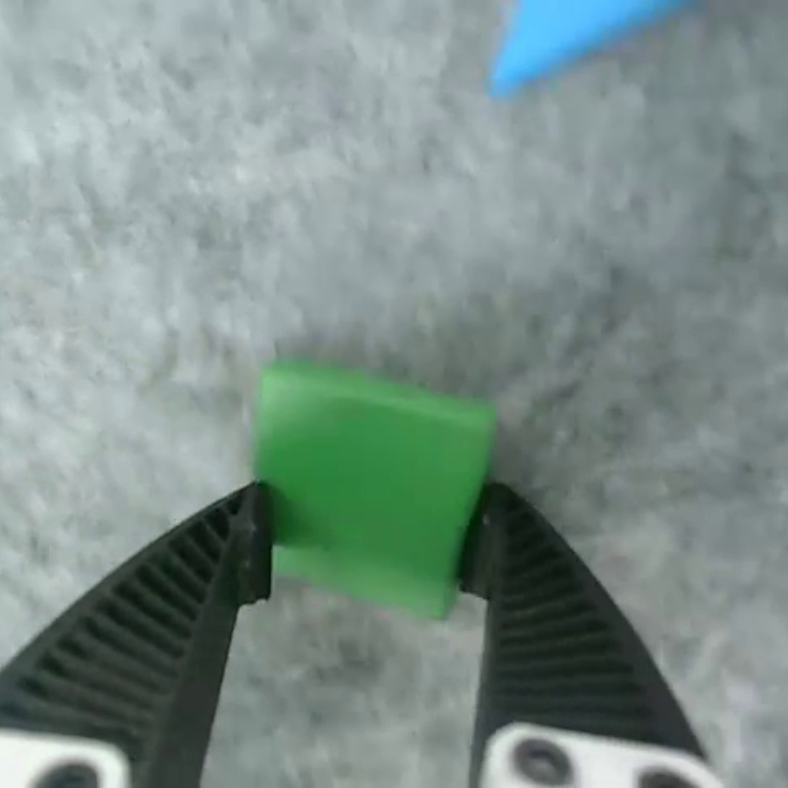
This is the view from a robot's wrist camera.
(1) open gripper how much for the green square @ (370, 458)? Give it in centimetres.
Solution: 4 cm
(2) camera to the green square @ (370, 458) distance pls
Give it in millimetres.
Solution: 110 mm
